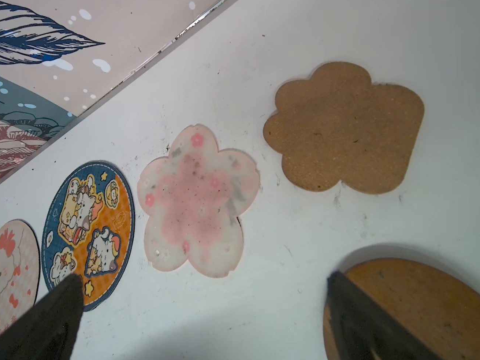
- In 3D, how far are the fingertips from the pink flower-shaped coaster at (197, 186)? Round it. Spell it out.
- Eighteen centimetres.
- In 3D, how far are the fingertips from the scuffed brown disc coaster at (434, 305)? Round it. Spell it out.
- Eighteen centimetres.
